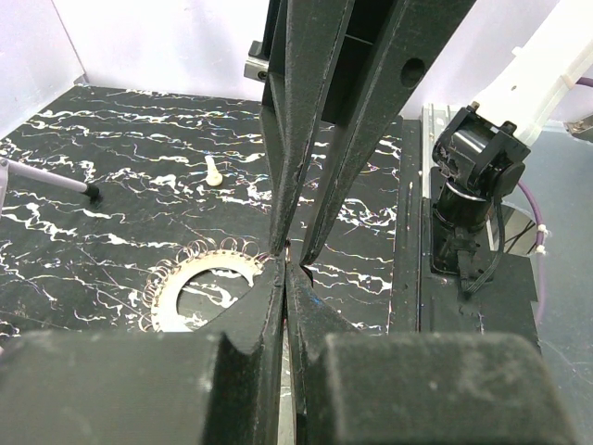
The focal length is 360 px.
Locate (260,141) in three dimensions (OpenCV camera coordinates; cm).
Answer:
(-4.9, -14.4, 62.1)

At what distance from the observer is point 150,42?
0.716 meters

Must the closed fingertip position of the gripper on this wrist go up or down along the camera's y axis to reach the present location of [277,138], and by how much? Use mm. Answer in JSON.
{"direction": "up", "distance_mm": 59}

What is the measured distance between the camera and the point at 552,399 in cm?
3.0

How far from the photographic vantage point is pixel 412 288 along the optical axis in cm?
42.4

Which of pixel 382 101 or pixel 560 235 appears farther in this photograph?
pixel 560 235

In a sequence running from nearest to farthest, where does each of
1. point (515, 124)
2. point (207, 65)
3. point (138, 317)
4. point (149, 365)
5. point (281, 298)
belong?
point (149, 365) → point (281, 298) → point (515, 124) → point (138, 317) → point (207, 65)

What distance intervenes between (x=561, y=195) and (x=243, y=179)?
0.464 metres

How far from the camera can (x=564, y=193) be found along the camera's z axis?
1.692 ft

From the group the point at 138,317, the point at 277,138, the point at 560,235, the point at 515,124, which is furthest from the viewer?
the point at 560,235

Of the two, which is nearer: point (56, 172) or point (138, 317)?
point (138, 317)

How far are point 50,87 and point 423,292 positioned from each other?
814 millimetres

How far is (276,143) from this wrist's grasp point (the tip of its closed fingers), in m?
0.059

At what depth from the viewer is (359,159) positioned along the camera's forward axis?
134mm

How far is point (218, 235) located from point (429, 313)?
0.275 metres

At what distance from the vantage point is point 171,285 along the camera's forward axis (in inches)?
16.70

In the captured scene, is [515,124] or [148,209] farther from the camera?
[148,209]

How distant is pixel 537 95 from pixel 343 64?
316 mm

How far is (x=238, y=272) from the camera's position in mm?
435

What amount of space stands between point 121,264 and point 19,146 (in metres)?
0.379

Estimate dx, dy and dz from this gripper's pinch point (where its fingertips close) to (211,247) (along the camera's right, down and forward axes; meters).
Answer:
(-0.098, 0.009, 0.317)

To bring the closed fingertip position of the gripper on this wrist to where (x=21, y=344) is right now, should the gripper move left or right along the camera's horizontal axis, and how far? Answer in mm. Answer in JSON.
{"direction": "left", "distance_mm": 23}

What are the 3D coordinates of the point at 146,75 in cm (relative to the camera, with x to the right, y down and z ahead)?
(-30.7, -32.2, 77.5)

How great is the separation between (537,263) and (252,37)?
0.576 metres

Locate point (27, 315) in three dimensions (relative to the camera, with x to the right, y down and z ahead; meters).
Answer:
(-0.297, 0.102, 0.405)

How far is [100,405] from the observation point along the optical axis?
1.17 inches

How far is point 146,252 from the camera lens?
46.3 centimetres
